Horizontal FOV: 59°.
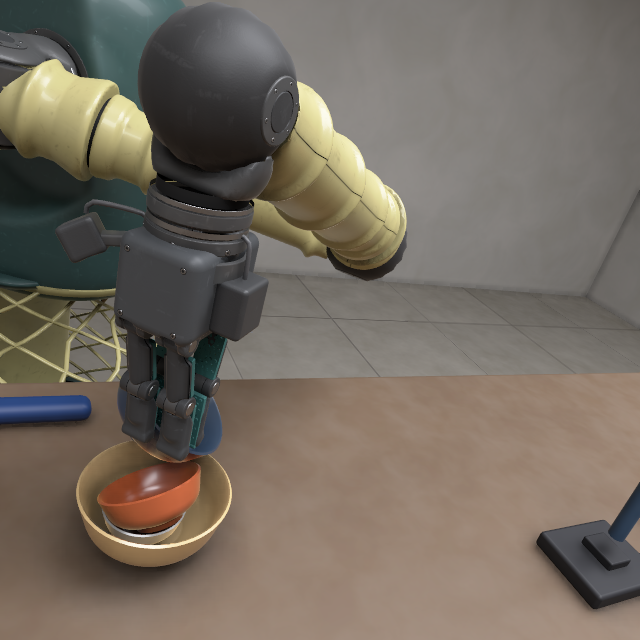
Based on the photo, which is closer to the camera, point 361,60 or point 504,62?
point 361,60

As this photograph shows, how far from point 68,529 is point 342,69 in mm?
2603

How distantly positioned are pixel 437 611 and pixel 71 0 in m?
0.830

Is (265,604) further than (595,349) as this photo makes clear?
No

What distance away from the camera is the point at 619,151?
11.861 ft

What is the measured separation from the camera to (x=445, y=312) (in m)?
3.188

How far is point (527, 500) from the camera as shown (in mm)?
639

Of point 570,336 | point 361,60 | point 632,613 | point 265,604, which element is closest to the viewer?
point 265,604

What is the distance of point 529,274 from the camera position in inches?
151.84

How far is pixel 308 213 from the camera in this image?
438 mm

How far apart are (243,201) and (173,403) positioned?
142 millimetres

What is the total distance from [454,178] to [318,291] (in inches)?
41.18

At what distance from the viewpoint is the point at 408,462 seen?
0.645 meters

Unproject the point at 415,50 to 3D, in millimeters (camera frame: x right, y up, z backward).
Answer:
(468, 1321, -2748)

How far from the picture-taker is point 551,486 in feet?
2.212

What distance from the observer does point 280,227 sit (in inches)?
28.91

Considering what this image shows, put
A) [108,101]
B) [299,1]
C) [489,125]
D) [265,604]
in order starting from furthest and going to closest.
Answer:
1. [489,125]
2. [299,1]
3. [108,101]
4. [265,604]

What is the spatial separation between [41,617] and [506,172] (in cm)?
340.6

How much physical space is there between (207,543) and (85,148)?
1.626ft

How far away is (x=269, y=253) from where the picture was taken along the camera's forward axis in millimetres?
2988

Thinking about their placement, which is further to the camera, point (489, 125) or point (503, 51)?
point (489, 125)

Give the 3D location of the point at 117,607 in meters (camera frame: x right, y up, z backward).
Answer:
(-0.147, -0.208, -0.407)

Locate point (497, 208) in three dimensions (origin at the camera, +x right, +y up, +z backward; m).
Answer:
(1.093, 0.686, -3.452)
